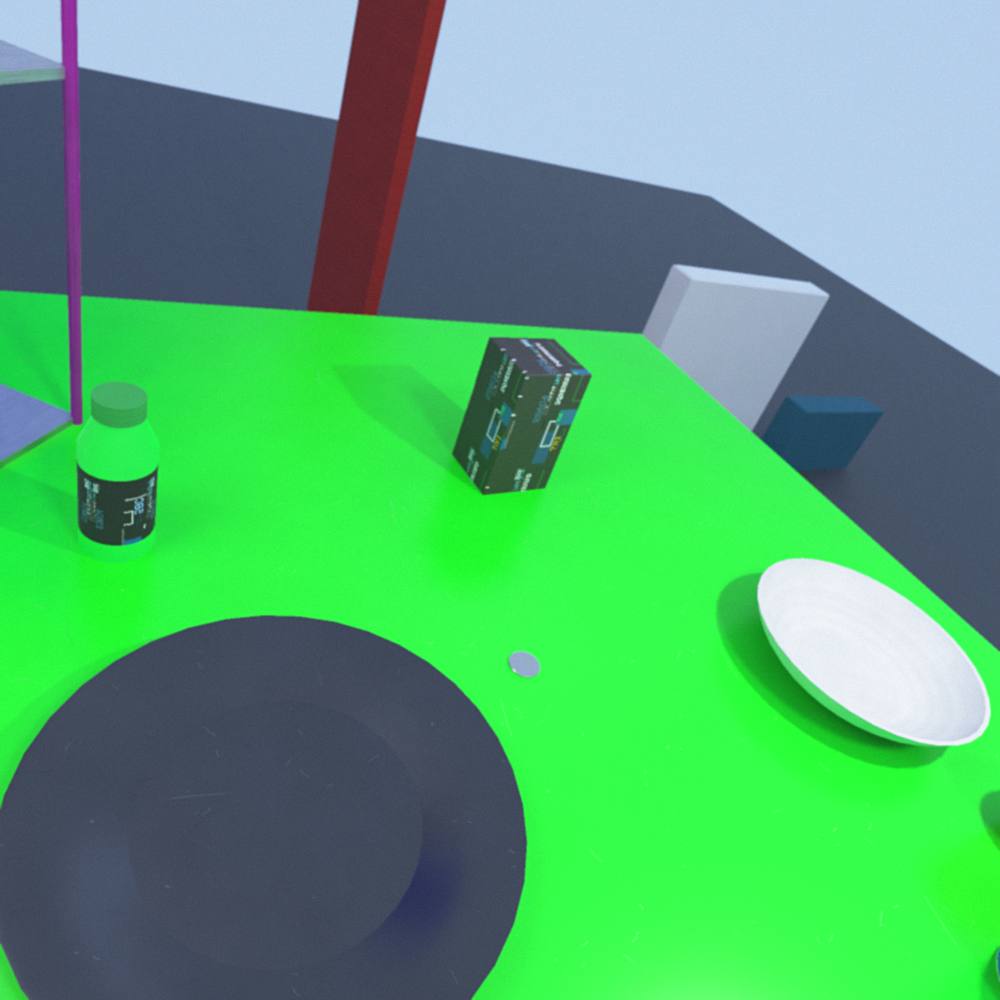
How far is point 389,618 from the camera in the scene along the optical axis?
0.53 m

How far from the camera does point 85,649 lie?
1.457ft

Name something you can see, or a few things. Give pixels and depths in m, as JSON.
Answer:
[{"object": "box", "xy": [519, 414], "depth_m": 0.638}, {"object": "bowl", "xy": [871, 654], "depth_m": 0.661}]

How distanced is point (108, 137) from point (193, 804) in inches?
136.20

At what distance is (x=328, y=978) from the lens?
1.125 feet

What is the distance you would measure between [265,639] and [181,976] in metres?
0.18

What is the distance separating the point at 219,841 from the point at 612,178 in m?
5.67

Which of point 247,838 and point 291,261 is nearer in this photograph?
point 247,838

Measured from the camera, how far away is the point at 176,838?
373mm

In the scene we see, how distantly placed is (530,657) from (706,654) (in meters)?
0.15

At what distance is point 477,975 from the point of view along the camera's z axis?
0.35 metres

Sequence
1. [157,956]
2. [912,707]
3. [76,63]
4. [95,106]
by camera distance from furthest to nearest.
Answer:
[95,106]
[912,707]
[76,63]
[157,956]

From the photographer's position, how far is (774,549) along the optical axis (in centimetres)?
75.8

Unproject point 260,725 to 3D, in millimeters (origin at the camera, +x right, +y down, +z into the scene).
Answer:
(-134, 127, 435)

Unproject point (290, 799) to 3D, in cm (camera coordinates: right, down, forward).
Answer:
(-11.0, 15.7, 40.6)

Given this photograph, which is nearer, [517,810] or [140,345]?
[517,810]

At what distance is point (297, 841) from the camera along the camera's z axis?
389mm

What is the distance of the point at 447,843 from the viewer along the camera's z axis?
0.41 meters
